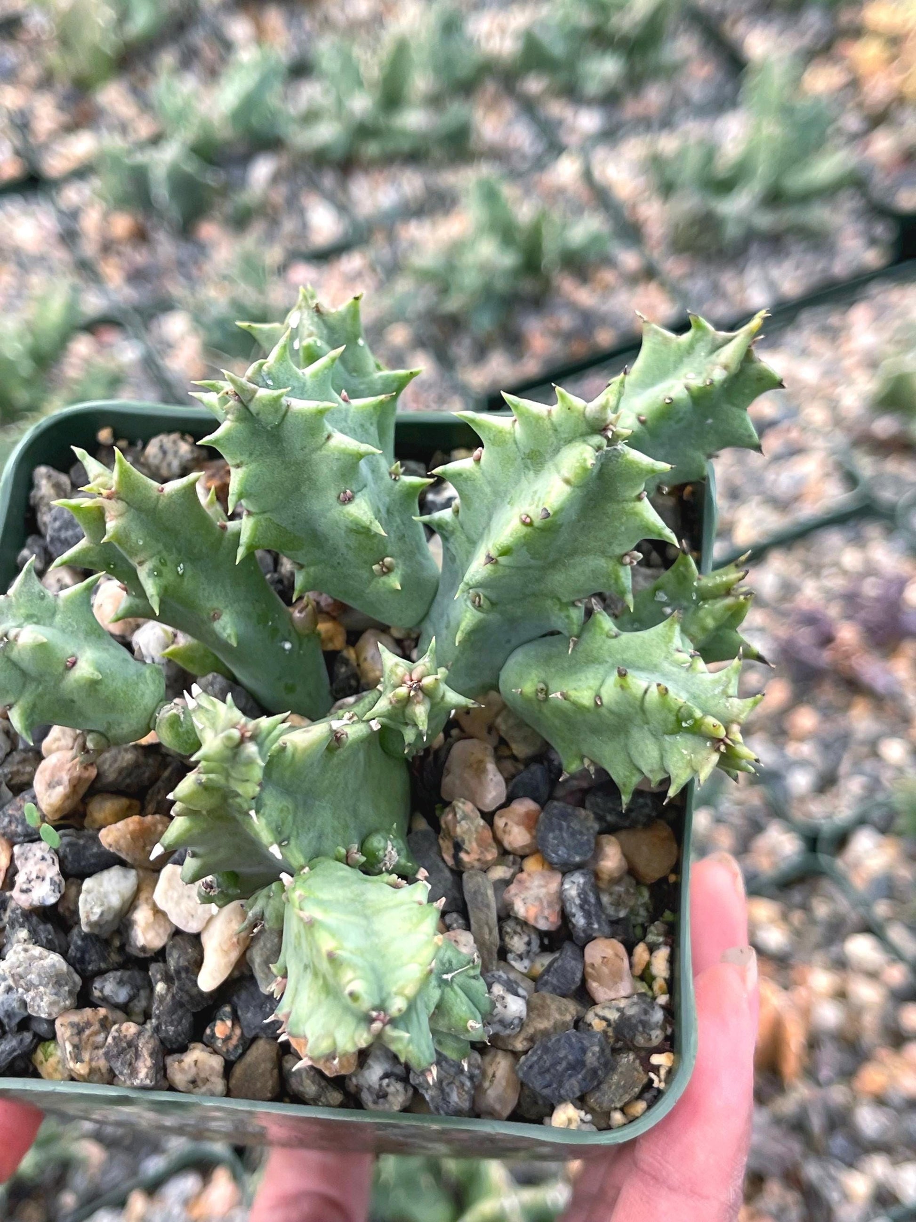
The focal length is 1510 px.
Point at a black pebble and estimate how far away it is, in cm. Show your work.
Pixel: (566, 1064)
Edges: (520, 1079), (611, 1051)
Apparent size = √((611 - 520)² + (1079 - 1051)²) = 95 px
Actual size ≈ 1.3 cm
Depth = focal length × actual size / apparent size = 1510 × 1.3 / 95 = 20.7 cm
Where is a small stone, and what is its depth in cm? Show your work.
Pixel: (483, 917)
Edges: (474, 870), (491, 970)
Apparent size = √((491 - 474)² + (970 - 870)²) = 101 px
Actual size ≈ 1.4 cm
Depth = focal length × actual size / apparent size = 1510 × 1.4 / 101 = 20.9 cm
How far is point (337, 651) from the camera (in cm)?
23.3
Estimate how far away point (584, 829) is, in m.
0.215
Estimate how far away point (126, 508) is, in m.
0.190
